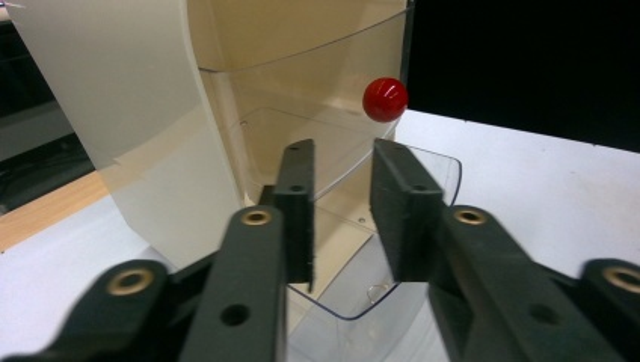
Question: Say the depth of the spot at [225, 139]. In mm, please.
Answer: 98mm

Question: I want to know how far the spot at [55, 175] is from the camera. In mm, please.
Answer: 1599mm

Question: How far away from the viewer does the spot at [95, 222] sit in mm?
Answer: 284mm

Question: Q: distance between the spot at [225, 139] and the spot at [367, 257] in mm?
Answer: 164mm

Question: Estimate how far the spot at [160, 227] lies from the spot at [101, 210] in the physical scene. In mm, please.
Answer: 152mm

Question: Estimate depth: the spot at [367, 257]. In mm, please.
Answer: 235mm

